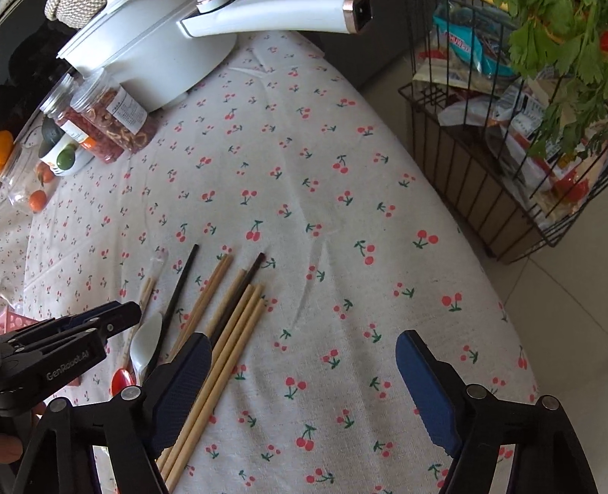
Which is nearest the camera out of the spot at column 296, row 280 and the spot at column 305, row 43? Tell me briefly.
That's the spot at column 296, row 280.

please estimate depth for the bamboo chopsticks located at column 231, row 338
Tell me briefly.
Looks like 18.9 cm.

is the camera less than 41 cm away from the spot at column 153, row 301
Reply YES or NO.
YES.

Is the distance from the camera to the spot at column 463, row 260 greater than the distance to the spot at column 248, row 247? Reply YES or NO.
NO.

